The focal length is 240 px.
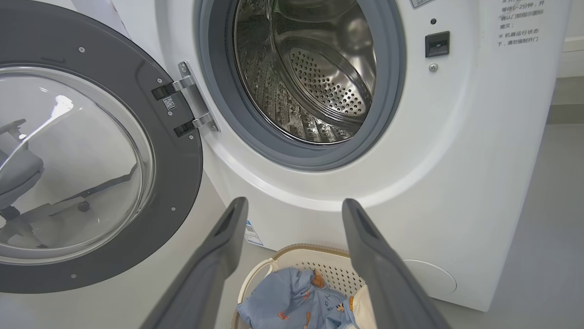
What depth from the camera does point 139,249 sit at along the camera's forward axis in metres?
0.438

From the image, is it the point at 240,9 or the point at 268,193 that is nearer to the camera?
the point at 240,9

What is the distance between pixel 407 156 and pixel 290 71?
1.520 ft

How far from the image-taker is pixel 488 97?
22.1 centimetres

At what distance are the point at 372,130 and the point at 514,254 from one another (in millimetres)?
431

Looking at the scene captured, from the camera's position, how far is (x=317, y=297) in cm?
45.6

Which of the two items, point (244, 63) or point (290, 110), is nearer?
point (244, 63)

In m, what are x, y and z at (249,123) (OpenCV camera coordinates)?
(-0.081, -0.079, 0.459)

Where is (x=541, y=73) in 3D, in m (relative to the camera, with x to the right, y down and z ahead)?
(0.208, -0.076, 0.192)

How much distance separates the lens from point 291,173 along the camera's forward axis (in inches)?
17.71

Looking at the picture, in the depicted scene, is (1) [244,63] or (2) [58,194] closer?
(2) [58,194]

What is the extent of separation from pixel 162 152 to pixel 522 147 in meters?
0.492

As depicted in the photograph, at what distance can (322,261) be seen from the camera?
467 millimetres

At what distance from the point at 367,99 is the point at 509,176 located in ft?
1.397

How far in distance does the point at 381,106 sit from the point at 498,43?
12.0 cm

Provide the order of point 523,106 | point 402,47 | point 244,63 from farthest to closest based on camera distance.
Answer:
point 244,63
point 402,47
point 523,106

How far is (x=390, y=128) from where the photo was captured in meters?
0.306

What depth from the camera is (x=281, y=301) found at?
1.335ft

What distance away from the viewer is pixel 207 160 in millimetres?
541

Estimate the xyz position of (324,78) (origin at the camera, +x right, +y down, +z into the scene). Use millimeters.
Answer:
(88, -233, 649)

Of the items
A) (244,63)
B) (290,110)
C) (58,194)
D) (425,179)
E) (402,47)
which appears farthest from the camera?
(290,110)

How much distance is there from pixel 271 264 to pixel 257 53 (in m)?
0.492

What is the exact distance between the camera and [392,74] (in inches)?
10.49
